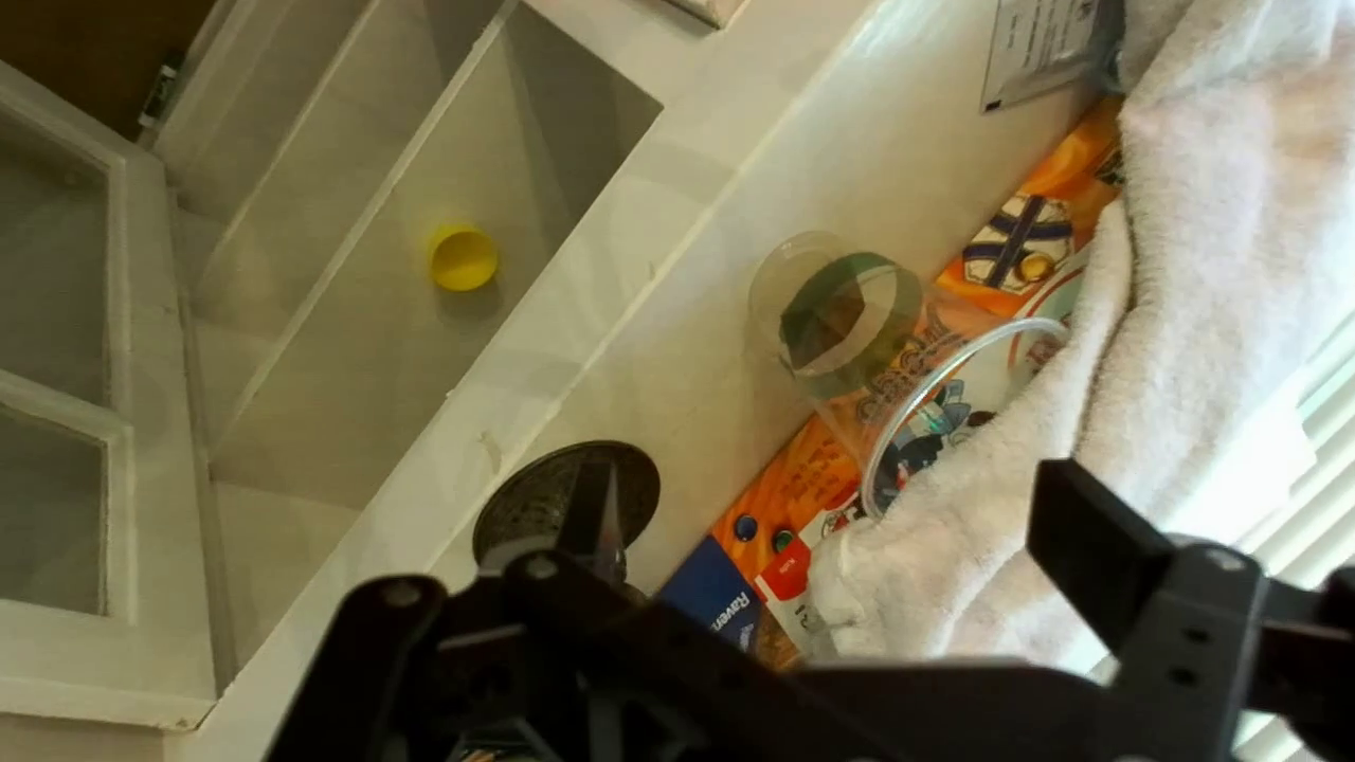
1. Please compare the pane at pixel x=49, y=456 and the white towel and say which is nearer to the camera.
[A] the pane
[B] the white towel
B
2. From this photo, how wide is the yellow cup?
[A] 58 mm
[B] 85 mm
A
